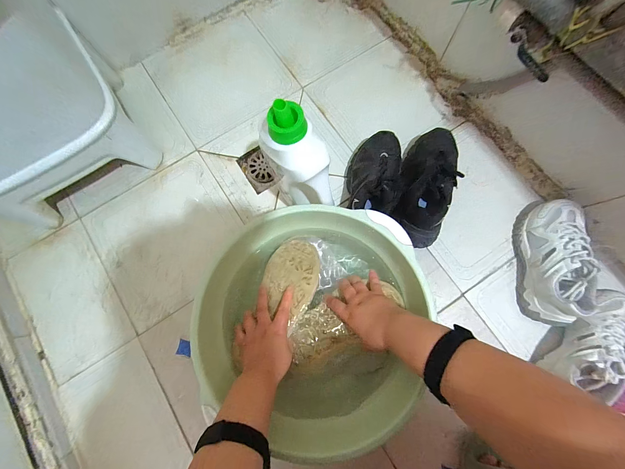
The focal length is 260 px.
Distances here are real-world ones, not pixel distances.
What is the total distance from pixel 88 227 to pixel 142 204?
0.126m

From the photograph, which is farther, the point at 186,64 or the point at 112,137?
the point at 186,64

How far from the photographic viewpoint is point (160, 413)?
1.678ft

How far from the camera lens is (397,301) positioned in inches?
17.96

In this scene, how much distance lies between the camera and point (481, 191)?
0.580m

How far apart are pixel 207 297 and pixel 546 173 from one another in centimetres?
72.3

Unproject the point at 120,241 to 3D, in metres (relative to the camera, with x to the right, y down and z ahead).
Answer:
(-0.422, 0.016, 0.580)

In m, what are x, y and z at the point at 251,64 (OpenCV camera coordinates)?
(-0.157, -0.435, 0.677)

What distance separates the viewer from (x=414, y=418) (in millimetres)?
498

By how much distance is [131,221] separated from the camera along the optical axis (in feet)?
1.925

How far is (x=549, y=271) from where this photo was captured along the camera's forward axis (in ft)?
1.581

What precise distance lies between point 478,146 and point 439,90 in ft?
0.567

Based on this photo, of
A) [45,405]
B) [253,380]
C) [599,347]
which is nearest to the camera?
[253,380]

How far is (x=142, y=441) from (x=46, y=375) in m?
0.229

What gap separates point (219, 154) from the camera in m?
0.627

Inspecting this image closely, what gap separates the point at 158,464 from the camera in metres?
0.485

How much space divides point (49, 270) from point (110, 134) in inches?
13.47

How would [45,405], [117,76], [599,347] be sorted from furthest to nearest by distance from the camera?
1. [117,76]
2. [45,405]
3. [599,347]

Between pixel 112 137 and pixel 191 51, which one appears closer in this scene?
pixel 112 137

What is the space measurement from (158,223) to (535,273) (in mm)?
783

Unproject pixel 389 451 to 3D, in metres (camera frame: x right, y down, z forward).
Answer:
(0.144, 0.404, 0.492)

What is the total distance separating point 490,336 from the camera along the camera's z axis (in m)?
0.524

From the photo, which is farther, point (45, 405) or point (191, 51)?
point (191, 51)
